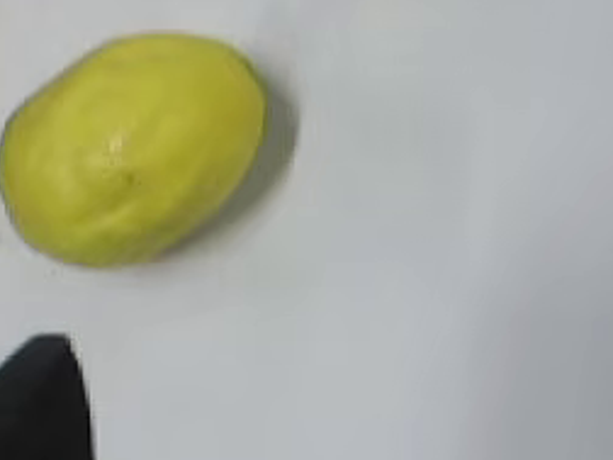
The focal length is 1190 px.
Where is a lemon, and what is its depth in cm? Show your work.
Pixel: (127, 149)
Edge pixels: (17, 232), (251, 66)
Size in the image = √((251 − 17)² + (232 − 66)²) = 287 px
Physical size ≈ 8.1 cm
Depth = focal length × physical size / size in the image = 1190 × 8.1 / 287 = 33.6 cm
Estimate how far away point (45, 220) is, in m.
0.325
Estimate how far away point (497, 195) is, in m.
0.383
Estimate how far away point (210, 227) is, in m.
0.378
